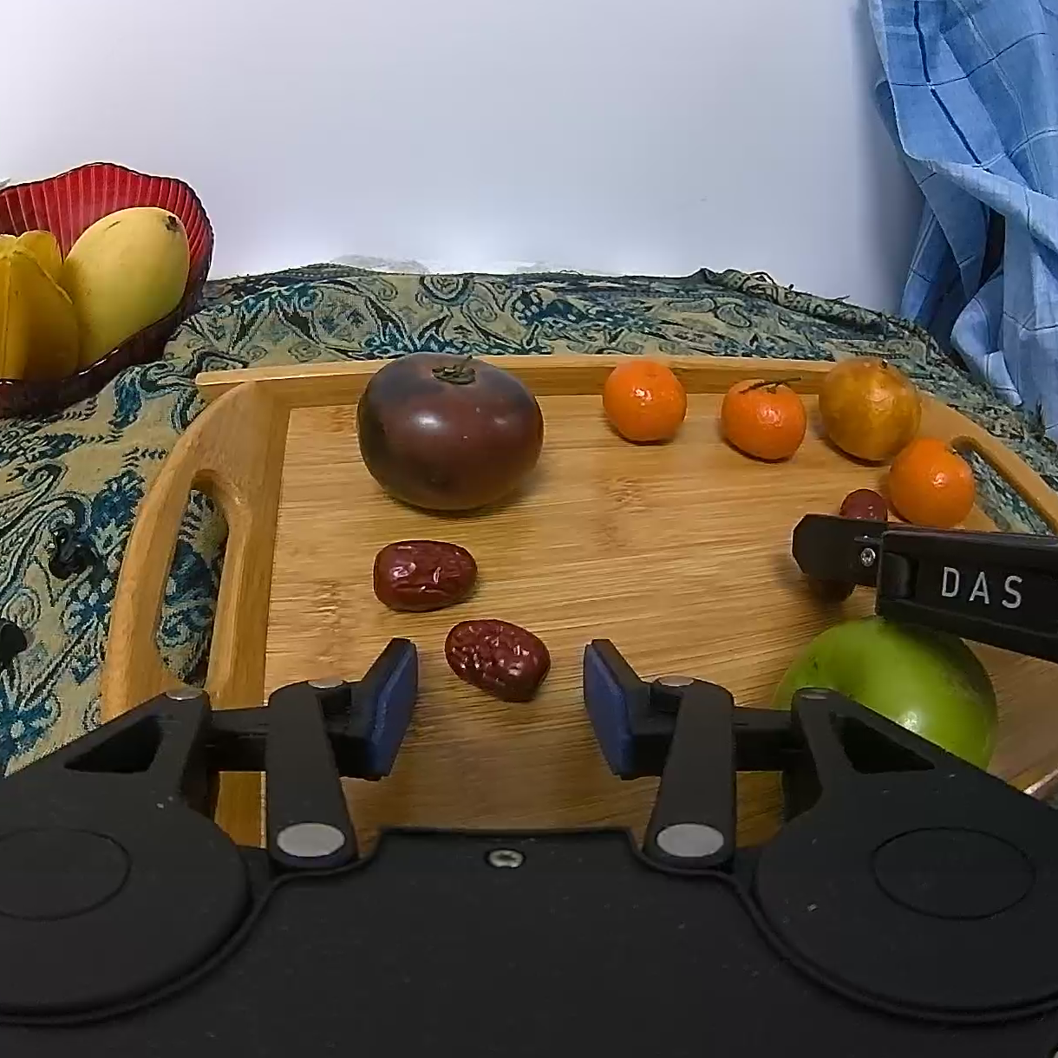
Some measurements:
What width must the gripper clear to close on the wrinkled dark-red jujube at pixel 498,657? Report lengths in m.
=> 0.02 meters
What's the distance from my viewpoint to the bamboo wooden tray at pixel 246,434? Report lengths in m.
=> 0.24 meters
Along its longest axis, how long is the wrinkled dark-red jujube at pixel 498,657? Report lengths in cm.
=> 3 centimeters
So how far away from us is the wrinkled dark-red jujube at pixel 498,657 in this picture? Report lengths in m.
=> 0.17 meters
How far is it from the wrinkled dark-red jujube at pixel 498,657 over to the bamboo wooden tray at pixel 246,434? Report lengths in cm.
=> 14 centimeters
